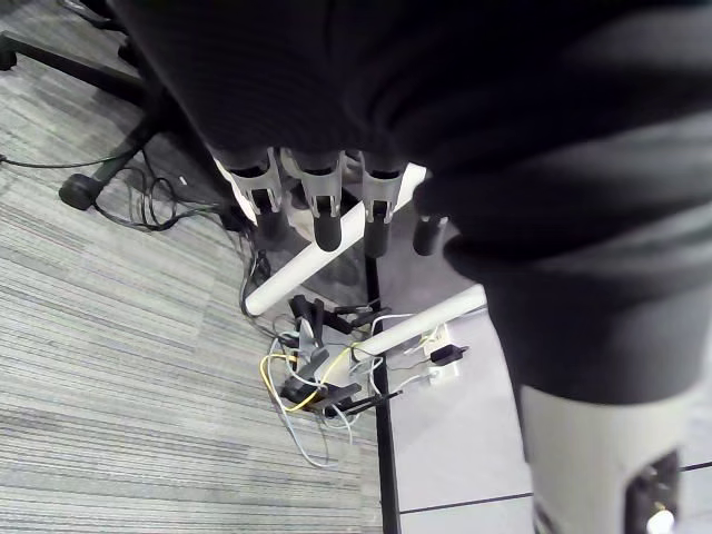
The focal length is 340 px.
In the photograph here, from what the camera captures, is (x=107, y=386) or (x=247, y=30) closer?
(x=247, y=30)

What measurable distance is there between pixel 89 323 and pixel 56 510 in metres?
0.284

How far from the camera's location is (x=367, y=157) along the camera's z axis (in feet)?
0.340

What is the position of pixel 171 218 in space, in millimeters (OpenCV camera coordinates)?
(-466, -149, 813)

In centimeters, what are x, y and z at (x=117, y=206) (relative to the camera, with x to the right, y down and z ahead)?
(-53.7, -16.1, 73.1)

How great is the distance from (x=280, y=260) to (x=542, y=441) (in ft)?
3.267

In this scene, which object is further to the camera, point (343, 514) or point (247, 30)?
point (343, 514)

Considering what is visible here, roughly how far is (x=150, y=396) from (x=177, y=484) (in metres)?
0.156

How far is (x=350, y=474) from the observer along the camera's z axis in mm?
828

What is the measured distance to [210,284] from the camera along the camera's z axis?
2.646ft

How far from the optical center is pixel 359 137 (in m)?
0.078

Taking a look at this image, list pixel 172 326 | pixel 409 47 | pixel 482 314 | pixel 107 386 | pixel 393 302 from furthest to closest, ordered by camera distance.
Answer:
pixel 393 302 → pixel 482 314 → pixel 172 326 → pixel 107 386 → pixel 409 47

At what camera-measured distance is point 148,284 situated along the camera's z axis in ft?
2.292

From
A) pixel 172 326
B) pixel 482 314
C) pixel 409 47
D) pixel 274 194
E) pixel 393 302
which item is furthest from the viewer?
pixel 393 302

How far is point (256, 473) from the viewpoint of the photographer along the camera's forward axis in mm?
668

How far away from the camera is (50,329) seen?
1.786 ft

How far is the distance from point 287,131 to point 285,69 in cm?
1.7

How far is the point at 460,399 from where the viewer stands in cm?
83.2

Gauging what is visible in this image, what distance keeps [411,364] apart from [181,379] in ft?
1.908

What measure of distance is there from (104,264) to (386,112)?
78.7 cm

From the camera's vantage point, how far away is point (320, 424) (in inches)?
32.90

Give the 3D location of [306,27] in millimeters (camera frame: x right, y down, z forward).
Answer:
(-9, -40, 52)

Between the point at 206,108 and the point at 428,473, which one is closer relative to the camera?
the point at 206,108
